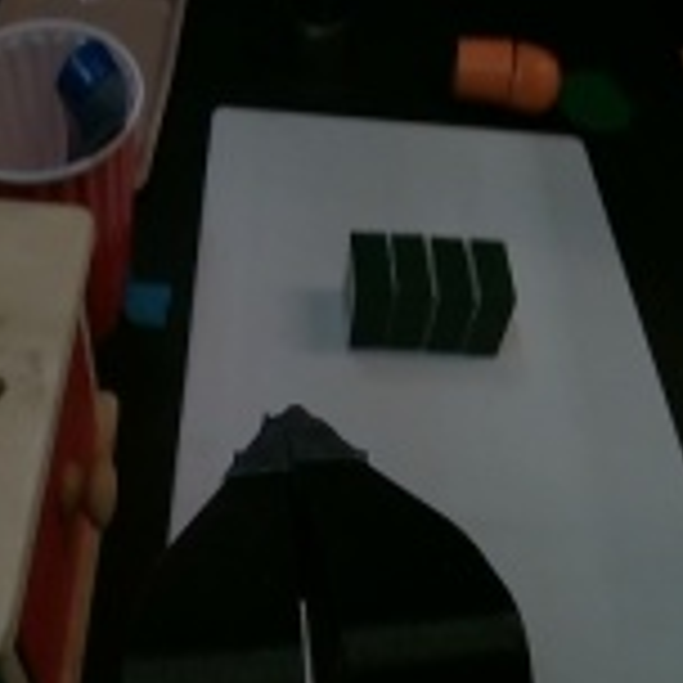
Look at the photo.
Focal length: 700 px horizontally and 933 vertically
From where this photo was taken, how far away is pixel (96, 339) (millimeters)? The camera is 382 millimeters from pixel (96, 339).
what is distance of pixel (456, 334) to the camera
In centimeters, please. Pixel (456, 334) sits about 40.1 centimeters away.
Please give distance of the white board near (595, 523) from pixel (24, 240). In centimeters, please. The distance is about 29.2 centimeters.
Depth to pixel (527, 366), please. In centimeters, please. 41.4 centimeters.
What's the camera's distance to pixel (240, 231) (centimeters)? That's 44.1 centimeters.
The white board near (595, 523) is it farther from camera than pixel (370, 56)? nope
